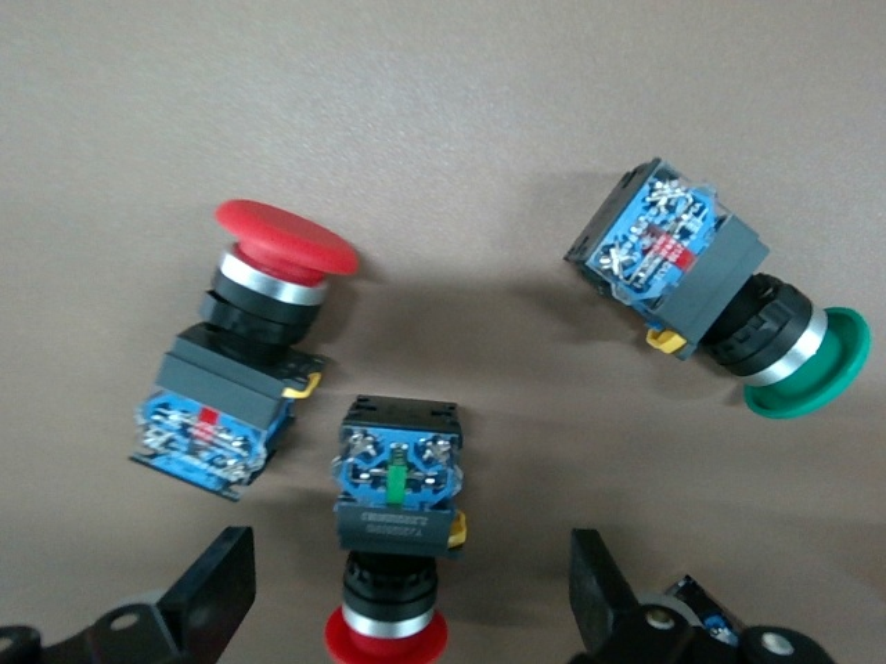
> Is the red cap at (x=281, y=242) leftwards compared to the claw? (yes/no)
yes
